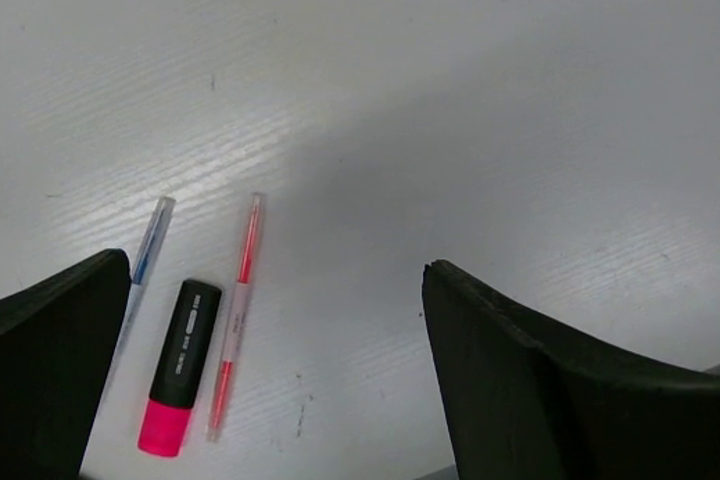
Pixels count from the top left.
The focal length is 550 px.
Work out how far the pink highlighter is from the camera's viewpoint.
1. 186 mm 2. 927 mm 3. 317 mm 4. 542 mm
3. 317 mm
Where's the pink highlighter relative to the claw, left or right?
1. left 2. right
1. left
